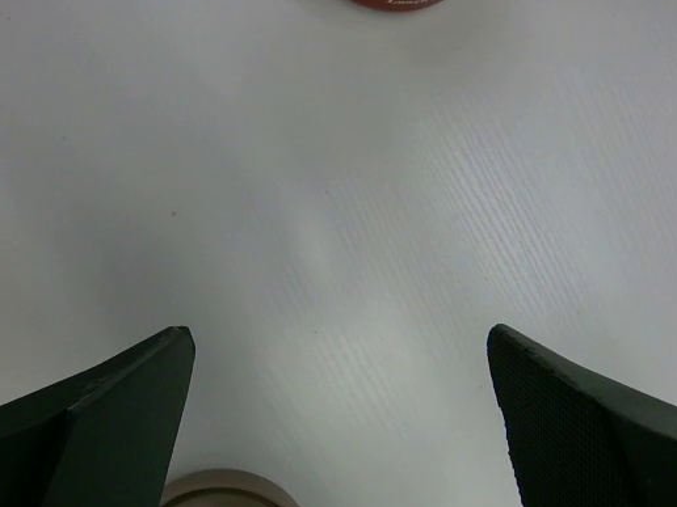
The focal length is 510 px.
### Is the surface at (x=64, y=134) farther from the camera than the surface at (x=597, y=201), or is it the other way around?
The surface at (x=597, y=201)

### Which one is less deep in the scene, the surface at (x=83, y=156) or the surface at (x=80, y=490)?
The surface at (x=80, y=490)

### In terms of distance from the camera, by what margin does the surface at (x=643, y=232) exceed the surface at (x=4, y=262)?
5.0 cm

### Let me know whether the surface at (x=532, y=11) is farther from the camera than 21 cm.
Yep

